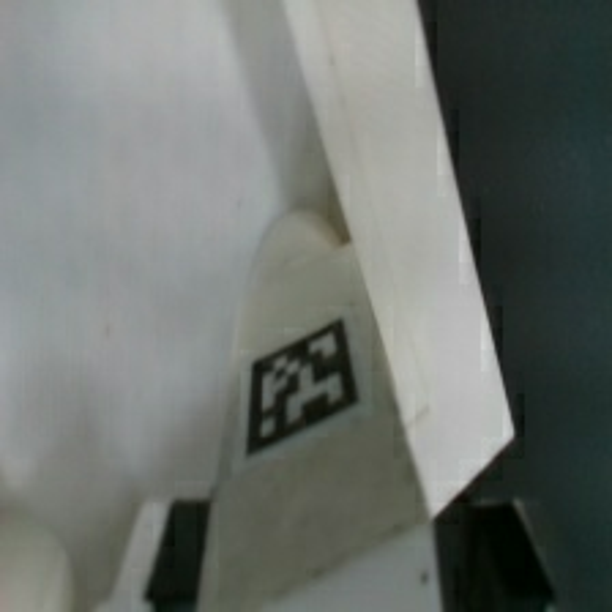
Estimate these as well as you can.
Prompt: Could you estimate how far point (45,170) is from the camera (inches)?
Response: Its depth is about 5.0 inches.

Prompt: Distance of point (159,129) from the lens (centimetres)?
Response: That's 12.8 centimetres.

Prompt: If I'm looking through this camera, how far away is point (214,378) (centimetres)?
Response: I'd say 14.6 centimetres.

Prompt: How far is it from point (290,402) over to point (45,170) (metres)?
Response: Close to 0.094 metres.

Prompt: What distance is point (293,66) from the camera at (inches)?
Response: Close to 5.0 inches.

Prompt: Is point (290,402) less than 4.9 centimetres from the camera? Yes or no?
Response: No.

